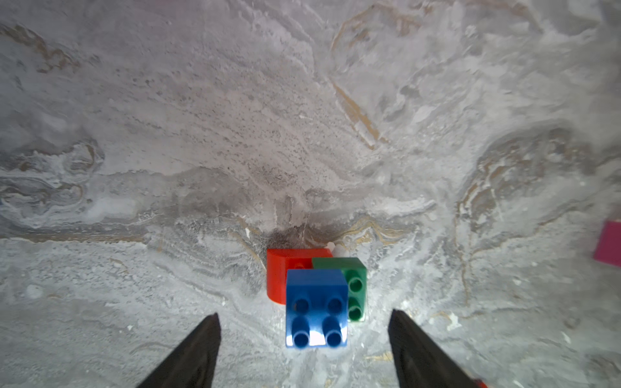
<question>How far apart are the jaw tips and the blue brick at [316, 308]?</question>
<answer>1.5 cm</answer>
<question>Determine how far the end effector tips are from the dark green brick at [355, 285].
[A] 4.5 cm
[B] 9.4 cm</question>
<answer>A</answer>
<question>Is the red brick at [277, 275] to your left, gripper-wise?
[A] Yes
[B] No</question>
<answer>A</answer>
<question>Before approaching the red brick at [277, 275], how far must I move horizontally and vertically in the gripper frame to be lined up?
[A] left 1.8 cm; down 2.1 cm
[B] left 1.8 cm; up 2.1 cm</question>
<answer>A</answer>
